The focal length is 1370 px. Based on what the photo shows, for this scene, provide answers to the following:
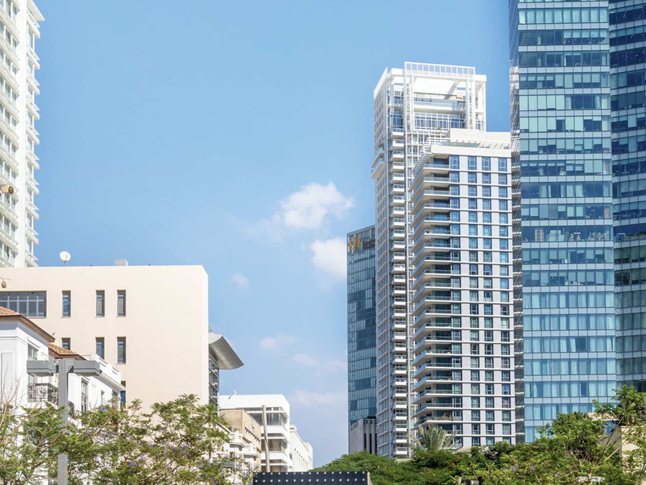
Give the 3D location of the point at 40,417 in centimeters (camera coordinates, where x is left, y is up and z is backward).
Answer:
(615, -382, -3012)

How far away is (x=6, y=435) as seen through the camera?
26518mm

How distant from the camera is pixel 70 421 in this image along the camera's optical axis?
132 ft

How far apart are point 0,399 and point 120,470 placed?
1644cm

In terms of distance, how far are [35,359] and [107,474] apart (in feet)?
66.0

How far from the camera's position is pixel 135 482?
114ft

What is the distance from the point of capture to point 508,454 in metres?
56.8

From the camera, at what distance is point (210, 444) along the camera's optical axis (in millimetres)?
37883

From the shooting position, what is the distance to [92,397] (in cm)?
6409

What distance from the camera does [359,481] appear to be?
36.4 metres

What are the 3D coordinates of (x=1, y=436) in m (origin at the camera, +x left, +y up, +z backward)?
(5.97, -3.60, -25.70)

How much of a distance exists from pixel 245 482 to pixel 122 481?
75.0 feet

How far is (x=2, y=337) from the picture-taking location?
54.6 metres

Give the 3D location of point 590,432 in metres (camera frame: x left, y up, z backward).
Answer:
(-8.66, -6.16, -44.12)

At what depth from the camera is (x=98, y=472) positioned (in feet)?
121
